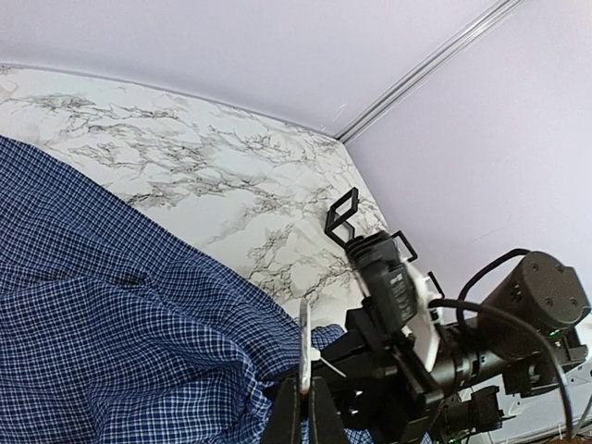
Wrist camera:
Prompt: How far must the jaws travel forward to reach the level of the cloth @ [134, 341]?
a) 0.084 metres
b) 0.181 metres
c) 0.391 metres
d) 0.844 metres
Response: a

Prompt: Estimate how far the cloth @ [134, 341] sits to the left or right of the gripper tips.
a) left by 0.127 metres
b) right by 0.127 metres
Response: a

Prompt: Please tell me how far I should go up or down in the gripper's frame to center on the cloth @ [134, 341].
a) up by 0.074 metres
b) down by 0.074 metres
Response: b

